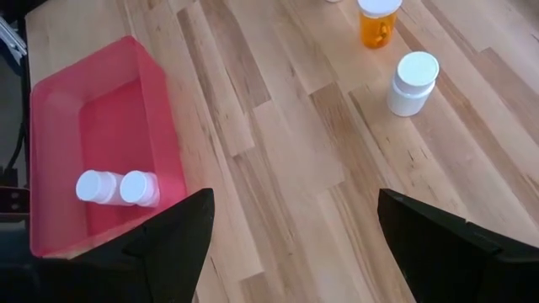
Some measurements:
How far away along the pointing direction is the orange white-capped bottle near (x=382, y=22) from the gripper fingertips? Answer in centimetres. about 22.9 cm
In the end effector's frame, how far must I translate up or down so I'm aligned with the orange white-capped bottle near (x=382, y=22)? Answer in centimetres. 8.4 cm up
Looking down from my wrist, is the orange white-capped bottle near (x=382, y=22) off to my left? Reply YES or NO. NO
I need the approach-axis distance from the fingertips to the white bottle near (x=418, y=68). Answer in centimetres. about 16.5 cm
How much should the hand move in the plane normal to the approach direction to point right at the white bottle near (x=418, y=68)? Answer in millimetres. 121 mm right and 40 mm up
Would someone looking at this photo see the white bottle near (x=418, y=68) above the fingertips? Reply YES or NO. YES
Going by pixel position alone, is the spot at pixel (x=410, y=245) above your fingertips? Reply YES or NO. NO
